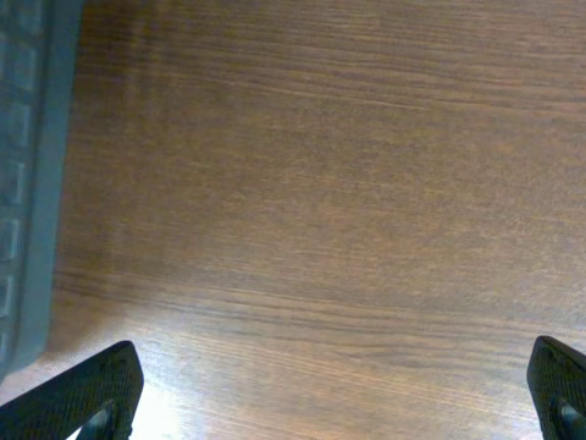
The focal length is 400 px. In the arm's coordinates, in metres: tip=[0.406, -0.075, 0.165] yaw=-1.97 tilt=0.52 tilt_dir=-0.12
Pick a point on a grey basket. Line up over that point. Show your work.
Grey basket: at (10, 36)
Where the gripper would land: (376, 283)
Gap right in the image ≈ -0.217 m
Gap up in the image ≈ 0.149 m
Image right, in the arm's axes = (cos(yaw), sin(yaw)) = (cos(-1.97), sin(-1.97)) = (-0.389, -0.921)
Image up, in the arm's axes = (-sin(yaw), cos(yaw)) = (0.921, -0.389)
Move = gap right × image right + gap up × image up = -0.217 × (-0.389, -0.921) + 0.149 × (0.921, -0.389) = (0.222, 0.142) m
New position = tip + move = (0.406, -0.075) + (0.222, 0.142) = (0.628, 0.067) m
Length of the move = √(0.222² + 0.142²) = 0.264 m
Lined up already (within 0.02 m)? 0.264 ≥ 0.02, so no
